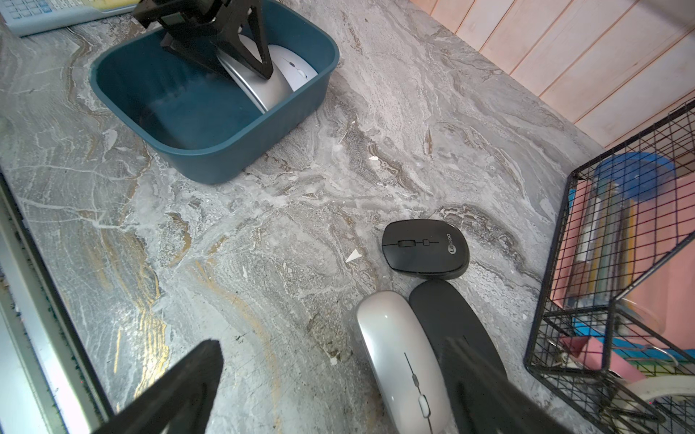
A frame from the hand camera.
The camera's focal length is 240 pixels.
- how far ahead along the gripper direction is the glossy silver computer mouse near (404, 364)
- Roughly 6.7 cm.
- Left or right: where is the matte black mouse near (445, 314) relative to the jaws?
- Right.
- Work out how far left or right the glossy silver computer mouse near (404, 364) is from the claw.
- Right by 5.8 cm.
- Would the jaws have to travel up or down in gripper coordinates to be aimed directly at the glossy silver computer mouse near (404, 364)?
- Down.
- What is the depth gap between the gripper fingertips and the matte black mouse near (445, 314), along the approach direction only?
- Roughly 10.7 cm.
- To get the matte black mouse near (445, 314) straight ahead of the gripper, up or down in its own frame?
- Down.
